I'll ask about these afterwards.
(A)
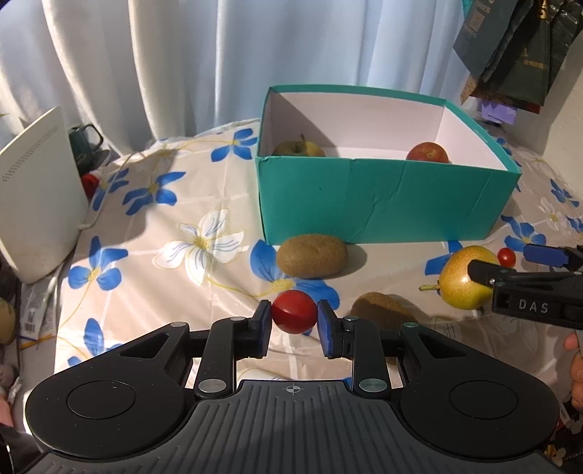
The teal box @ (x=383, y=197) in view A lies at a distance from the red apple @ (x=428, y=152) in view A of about 6.3 inches.
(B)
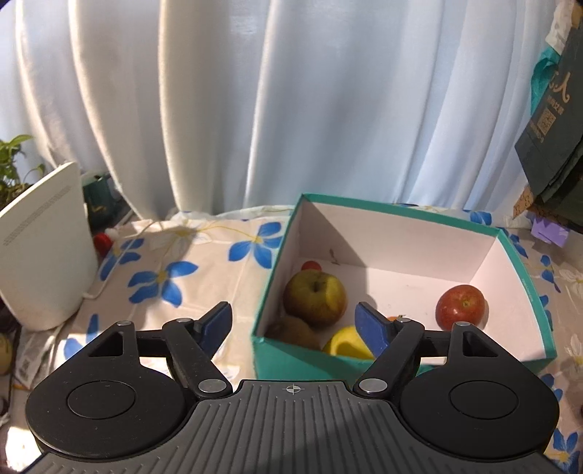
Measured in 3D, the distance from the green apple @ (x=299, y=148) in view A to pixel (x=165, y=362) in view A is 11.2 inches.
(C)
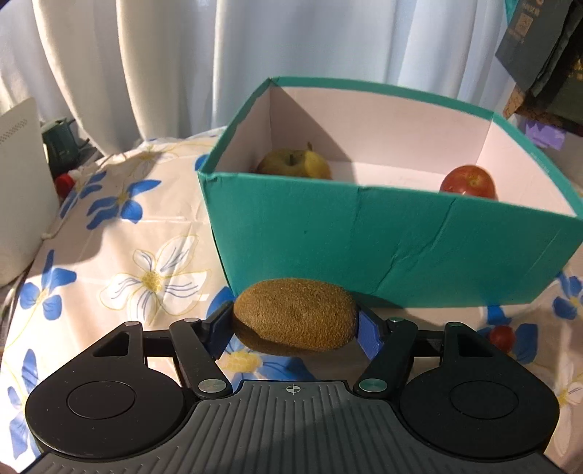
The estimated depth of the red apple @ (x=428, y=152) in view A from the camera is 12.8 inches.
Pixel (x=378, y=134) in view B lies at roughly 17.4 inches from the camera.
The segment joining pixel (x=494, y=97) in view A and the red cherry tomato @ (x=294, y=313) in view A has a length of 23.4 inches.
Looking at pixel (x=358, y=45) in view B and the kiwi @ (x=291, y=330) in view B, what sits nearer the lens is the kiwi @ (x=291, y=330) in view B.
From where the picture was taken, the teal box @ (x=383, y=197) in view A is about 9.3 inches away.
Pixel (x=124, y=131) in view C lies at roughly 14.9 inches from the camera.
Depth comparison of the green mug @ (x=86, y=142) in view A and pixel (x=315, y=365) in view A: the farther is the green mug @ (x=86, y=142) in view A.
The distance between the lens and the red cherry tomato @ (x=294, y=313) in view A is 5.2 inches.
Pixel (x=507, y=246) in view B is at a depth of 10.6 inches.
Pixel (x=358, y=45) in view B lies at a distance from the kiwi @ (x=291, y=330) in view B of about 15.9 inches.
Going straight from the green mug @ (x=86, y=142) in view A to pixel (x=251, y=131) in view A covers 13.4 inches.
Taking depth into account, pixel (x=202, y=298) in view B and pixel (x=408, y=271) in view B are 11.2 inches apart.
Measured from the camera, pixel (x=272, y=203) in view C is 5.0 inches away.
